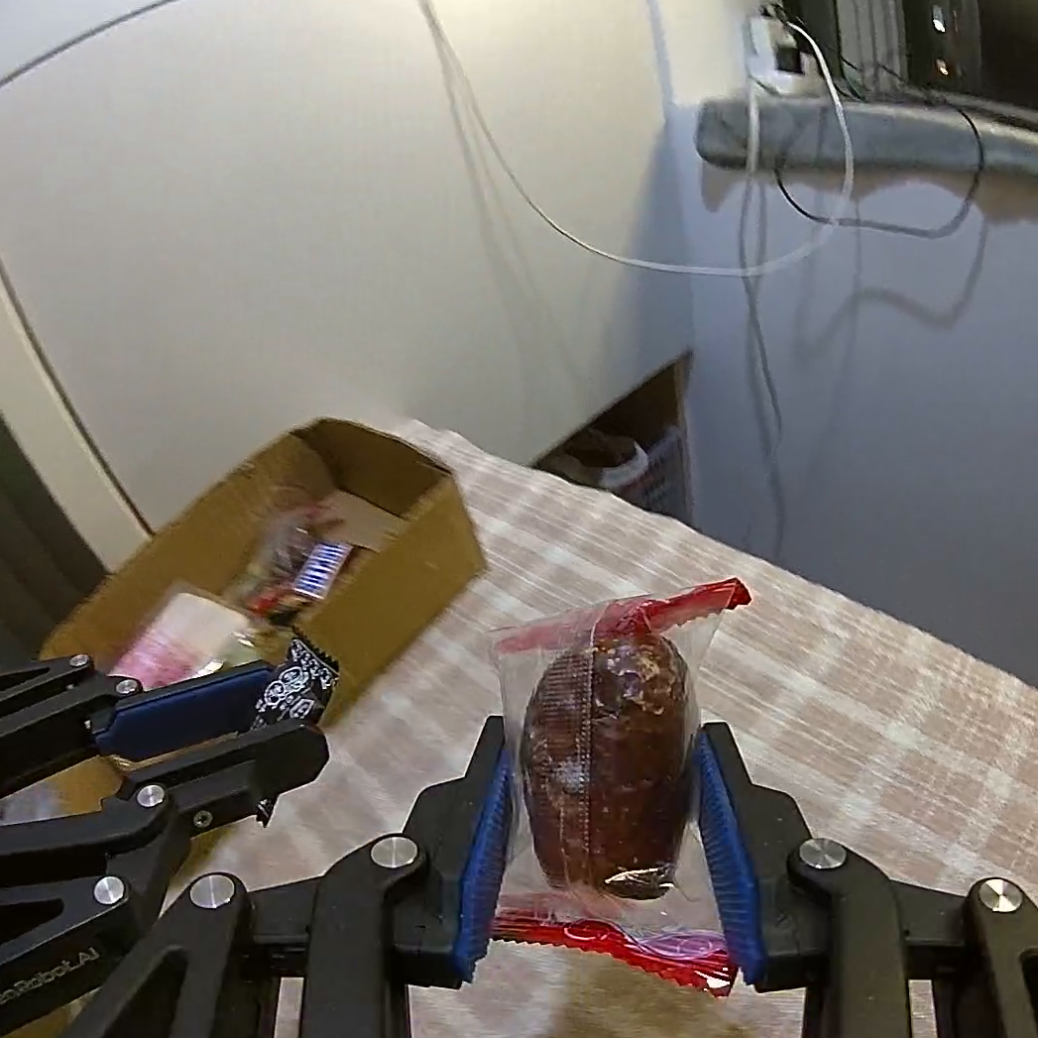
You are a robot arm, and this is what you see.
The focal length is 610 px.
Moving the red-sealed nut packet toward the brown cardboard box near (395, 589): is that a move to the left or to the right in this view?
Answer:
left
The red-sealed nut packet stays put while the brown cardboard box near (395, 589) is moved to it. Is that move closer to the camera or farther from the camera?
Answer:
closer
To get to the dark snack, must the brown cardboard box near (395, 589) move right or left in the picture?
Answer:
right
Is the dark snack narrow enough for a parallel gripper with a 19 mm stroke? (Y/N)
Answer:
N
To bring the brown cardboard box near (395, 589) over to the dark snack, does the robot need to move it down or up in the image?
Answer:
down
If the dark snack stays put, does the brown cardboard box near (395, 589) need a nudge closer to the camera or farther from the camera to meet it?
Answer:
closer
